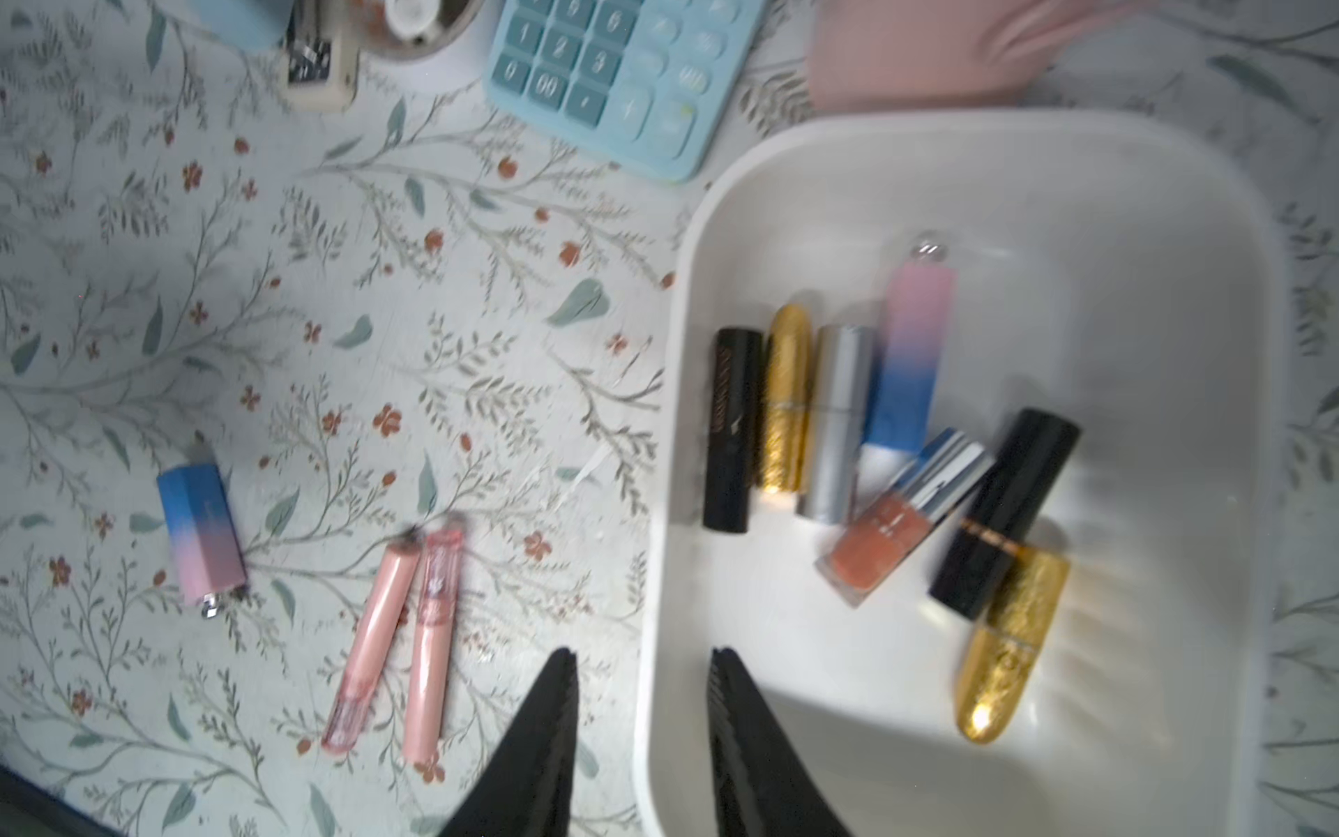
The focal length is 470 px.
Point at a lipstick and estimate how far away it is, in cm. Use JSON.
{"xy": [388, 594], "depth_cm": 23.9}
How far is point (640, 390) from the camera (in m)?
0.229
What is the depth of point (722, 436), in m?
0.199
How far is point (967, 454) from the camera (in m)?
0.180
